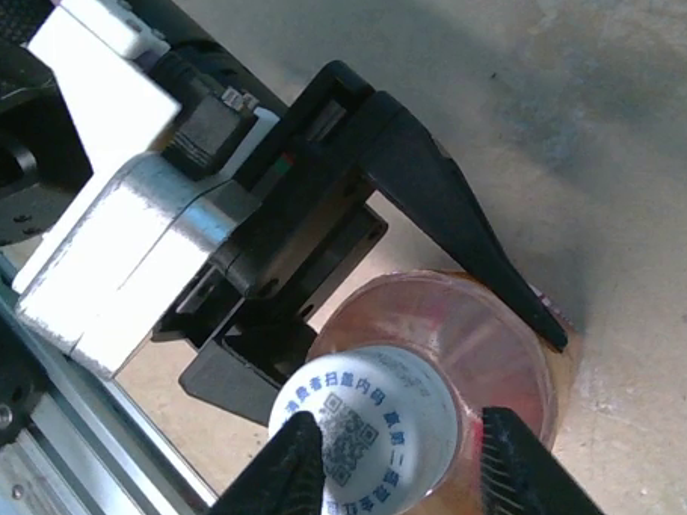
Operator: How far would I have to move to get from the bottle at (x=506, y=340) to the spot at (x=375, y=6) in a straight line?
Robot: ~0.238 meters
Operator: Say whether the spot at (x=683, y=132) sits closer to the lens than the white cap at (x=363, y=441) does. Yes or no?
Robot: no
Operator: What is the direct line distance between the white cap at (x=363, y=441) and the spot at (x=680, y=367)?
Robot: ~0.199 meters
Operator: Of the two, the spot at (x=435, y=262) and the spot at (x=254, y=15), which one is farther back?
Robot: the spot at (x=254, y=15)
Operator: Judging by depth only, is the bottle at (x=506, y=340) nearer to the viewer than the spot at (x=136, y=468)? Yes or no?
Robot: yes
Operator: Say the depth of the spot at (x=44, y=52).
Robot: ~0.114 meters
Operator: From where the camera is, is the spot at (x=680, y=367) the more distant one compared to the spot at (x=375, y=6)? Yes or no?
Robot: no
